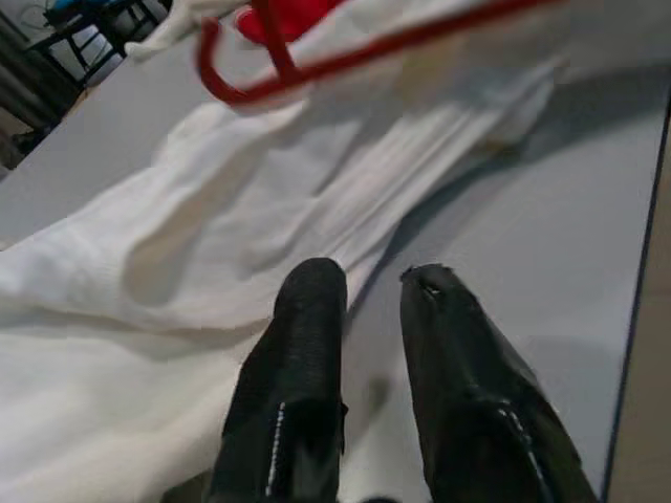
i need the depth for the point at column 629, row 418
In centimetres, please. 10.1 centimetres
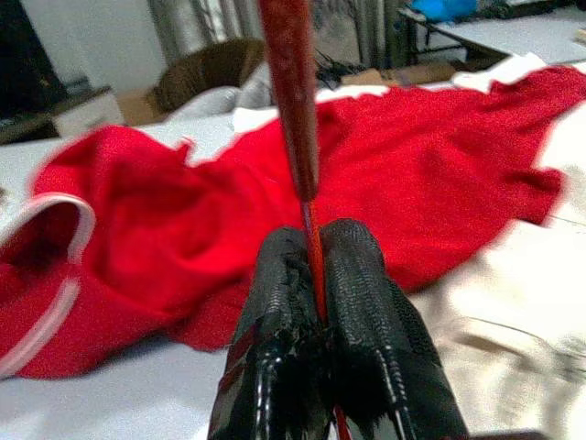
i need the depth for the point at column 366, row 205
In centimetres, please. 23.2 centimetres
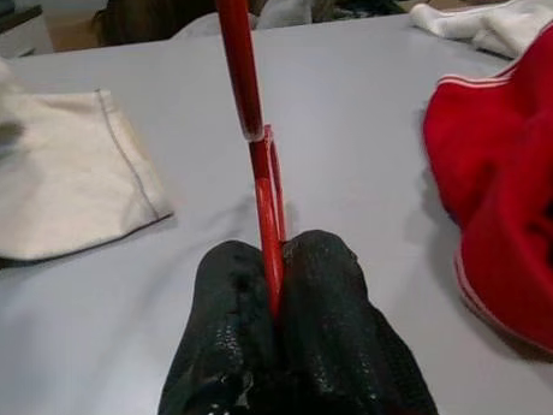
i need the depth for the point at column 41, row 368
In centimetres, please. 17.0 centimetres
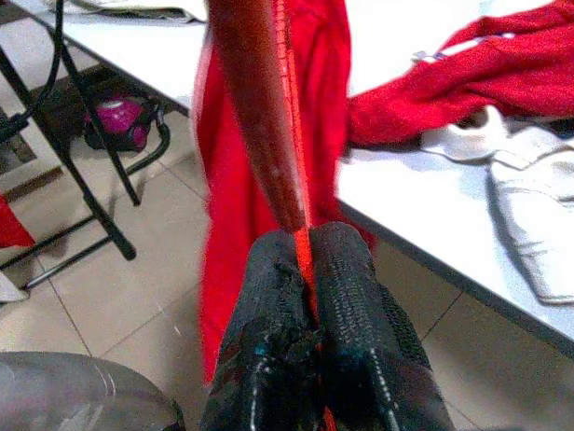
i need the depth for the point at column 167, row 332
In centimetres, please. 93.0 centimetres
